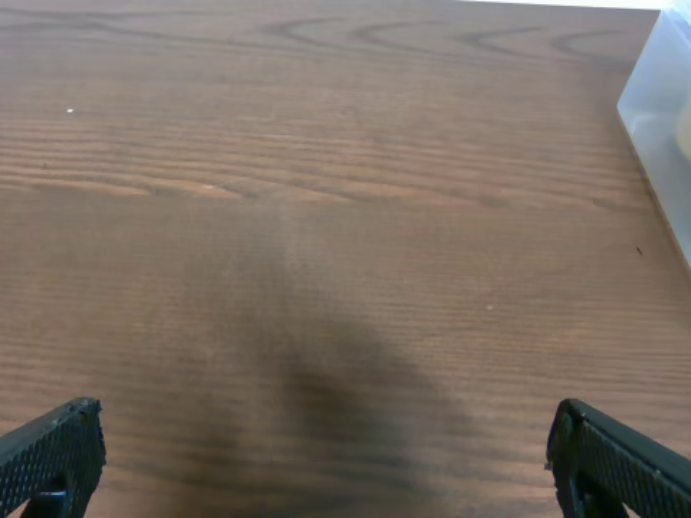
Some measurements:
the spot at pixel (239,387) distance from lens:
225 mm
measured depth of the spot at pixel (362,102):
394 mm
the spot at pixel (395,176) range from camera:
337 mm
the spot at pixel (603,156) depth:
371 mm
dist the spot at pixel (657,246) to the spot at pixel (258,281):
257 mm
Euclidean the spot at pixel (475,297)–the spot at pixel (603,156):
189 mm
camera depth of the spot at pixel (657,246):
313 mm
depth of the spot at pixel (475,297):
273 mm
